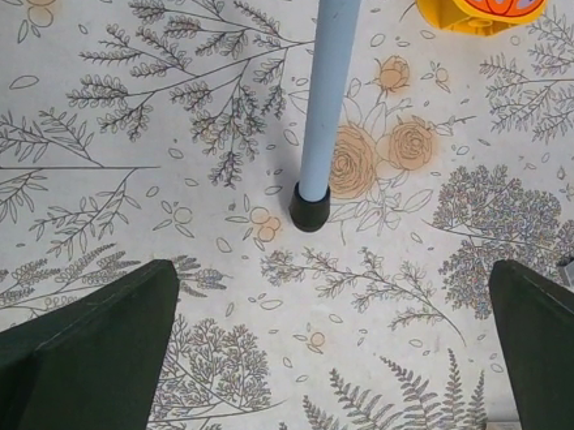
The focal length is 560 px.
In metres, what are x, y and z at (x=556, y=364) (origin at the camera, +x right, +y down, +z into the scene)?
(0.050, 0.028, 0.101)

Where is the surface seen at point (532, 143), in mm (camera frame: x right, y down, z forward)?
(149, -43, 324)

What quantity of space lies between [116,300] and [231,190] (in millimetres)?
166

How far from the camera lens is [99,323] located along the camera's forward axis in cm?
10.5

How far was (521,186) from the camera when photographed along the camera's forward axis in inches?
12.75

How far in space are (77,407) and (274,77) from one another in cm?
20.9

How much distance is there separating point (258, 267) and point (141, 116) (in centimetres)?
9.1

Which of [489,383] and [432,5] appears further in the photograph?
[489,383]

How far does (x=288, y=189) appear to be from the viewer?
284 millimetres

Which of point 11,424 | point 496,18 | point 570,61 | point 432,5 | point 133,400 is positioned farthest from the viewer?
point 570,61

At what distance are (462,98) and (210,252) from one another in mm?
163

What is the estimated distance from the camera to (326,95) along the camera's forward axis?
0.204 meters

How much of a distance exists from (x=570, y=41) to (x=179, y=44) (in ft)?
0.771

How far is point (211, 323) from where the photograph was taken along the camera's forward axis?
27.9cm

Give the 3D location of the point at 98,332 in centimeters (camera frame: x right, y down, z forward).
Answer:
(-3.3, 2.1, 10.4)

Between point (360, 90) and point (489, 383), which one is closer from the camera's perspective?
point (360, 90)

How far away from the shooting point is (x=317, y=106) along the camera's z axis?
0.688 ft

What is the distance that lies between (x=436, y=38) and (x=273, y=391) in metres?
0.208

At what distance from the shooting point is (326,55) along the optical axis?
189 millimetres

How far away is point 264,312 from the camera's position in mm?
286

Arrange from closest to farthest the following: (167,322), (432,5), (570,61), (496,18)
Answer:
(167,322) < (496,18) < (432,5) < (570,61)

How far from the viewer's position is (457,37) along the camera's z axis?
0.304 m

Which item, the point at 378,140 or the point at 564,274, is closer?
the point at 378,140
